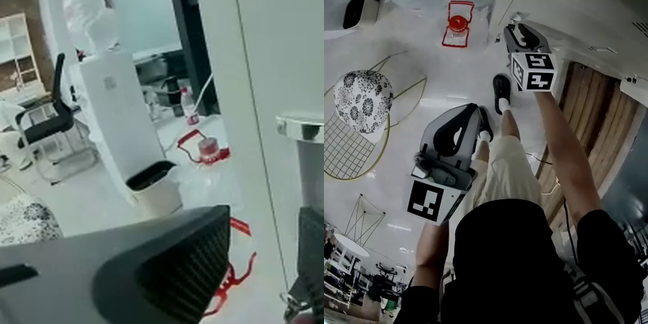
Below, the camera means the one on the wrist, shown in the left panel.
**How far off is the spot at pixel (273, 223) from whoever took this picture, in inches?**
6.8 inches

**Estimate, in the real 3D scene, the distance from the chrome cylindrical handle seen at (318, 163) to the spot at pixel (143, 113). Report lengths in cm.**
122.6 centimetres

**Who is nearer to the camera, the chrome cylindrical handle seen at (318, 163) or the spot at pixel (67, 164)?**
The chrome cylindrical handle seen at (318, 163)

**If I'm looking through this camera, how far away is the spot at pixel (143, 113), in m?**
1.284 metres

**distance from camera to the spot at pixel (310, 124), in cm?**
9.1 centimetres

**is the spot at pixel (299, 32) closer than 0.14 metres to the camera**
Yes

